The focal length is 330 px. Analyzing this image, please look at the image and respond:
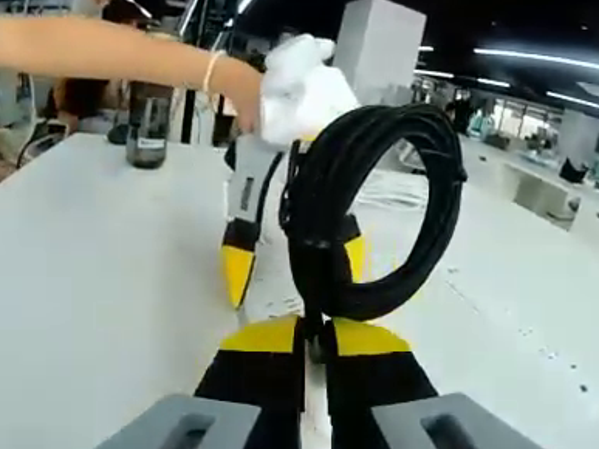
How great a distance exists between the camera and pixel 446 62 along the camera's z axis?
4.378 m

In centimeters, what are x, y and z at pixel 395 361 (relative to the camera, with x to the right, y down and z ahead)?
(2.7, 4.1, 8.8)

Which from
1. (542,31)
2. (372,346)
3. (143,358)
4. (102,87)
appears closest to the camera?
(372,346)

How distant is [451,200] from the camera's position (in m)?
0.120

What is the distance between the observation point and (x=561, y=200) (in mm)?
2051

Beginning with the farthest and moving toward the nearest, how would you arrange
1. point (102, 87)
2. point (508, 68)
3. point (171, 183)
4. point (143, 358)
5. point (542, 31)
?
point (508, 68)
point (542, 31)
point (102, 87)
point (171, 183)
point (143, 358)

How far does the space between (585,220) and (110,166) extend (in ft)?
7.526

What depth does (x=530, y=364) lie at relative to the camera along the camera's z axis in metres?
0.235

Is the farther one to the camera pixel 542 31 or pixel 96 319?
pixel 542 31

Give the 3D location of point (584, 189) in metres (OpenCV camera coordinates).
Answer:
(2.192, -0.172, 1.807)

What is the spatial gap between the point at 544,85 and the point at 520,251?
194.07 inches

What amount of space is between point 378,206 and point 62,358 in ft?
1.704

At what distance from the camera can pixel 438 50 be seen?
433.2cm

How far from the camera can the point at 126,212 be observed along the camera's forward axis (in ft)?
1.151

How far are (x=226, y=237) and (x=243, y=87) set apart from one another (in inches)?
4.99

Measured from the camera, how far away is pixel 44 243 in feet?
0.811

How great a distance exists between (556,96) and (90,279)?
215.82 inches

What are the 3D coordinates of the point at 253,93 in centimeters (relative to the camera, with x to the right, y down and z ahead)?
(-4.0, -10.9, 25.7)

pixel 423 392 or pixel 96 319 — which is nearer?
pixel 423 392

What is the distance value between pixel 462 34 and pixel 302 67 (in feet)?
17.079

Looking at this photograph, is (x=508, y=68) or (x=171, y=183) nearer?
(x=171, y=183)

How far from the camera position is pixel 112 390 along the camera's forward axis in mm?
157

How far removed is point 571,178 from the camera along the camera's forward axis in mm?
1975
